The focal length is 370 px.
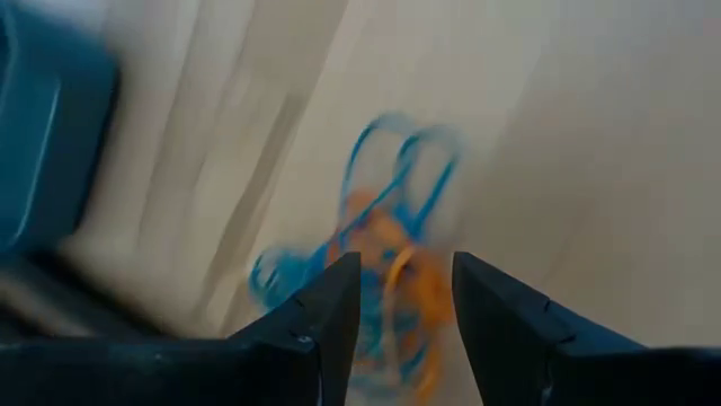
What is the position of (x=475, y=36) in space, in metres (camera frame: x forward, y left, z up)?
(0.164, -0.051, 0.077)

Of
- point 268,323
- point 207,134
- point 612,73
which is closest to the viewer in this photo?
point 268,323

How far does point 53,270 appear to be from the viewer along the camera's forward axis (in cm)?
23.2

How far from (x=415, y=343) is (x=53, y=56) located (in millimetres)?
233

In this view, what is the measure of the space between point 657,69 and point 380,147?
12.1 cm

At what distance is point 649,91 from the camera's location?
15.1 centimetres

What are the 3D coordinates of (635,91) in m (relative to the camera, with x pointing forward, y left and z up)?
(0.152, -0.115, 0.048)

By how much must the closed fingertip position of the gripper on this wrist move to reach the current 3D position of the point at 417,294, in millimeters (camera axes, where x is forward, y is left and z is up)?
(76, -17, -26)

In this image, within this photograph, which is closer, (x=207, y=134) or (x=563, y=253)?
(x=563, y=253)

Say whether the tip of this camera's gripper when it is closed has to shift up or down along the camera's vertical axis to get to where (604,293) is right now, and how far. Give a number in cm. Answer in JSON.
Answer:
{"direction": "down", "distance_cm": 2.1}

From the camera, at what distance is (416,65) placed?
6.75 inches

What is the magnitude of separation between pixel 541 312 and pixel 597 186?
4.64 inches

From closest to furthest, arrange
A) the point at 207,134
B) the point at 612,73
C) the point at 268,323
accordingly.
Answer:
the point at 268,323, the point at 612,73, the point at 207,134

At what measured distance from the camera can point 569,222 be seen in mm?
165

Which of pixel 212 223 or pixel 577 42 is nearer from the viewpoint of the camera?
pixel 577 42

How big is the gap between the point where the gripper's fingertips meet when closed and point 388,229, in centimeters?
7.6

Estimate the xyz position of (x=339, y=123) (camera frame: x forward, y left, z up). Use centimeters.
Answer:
(18.4, 1.2, 4.2)

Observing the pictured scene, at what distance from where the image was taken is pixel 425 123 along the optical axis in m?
0.17

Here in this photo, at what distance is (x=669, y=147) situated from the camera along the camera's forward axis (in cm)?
15.2

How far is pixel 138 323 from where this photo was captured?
0.735ft

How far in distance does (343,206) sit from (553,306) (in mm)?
128

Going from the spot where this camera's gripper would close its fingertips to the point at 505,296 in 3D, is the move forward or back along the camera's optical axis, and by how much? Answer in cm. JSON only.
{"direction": "back", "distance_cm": 3.2}

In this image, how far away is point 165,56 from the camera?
0.661 ft

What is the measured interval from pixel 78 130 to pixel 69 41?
4.6 centimetres

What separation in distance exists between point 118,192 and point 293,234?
0.12m

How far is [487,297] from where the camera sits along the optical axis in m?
0.08

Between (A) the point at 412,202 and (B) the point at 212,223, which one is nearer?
(A) the point at 412,202
